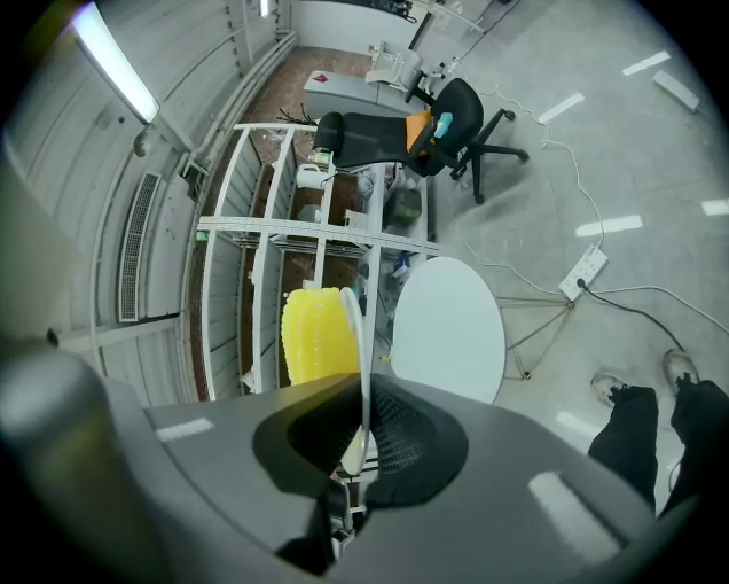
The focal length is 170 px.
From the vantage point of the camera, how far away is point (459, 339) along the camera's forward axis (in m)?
0.368

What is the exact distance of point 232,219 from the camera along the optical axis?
102.5 centimetres

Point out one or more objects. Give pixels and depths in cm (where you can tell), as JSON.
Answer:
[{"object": "corn", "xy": [310, 337]}, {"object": "table", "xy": [446, 331], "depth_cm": 41.7}, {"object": "plate", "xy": [362, 376]}]

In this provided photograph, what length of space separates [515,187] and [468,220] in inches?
15.86

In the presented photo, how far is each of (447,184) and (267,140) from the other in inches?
86.42

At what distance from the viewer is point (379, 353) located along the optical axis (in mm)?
1818

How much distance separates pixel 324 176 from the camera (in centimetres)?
126.4

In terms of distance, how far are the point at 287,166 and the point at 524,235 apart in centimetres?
186.8

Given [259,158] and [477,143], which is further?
[259,158]

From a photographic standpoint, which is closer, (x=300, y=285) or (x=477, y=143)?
(x=477, y=143)

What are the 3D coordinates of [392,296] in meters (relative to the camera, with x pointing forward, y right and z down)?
(1.618, 0.265, 0.043)

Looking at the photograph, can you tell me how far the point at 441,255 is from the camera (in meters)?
1.366

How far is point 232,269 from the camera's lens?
1.391m

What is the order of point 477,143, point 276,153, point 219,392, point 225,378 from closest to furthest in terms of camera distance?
point 477,143 < point 219,392 < point 225,378 < point 276,153

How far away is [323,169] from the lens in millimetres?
1292

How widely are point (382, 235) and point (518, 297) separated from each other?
98.0 centimetres

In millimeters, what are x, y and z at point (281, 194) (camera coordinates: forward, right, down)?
(1354, -750, -875)

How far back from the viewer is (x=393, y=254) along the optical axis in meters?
1.846
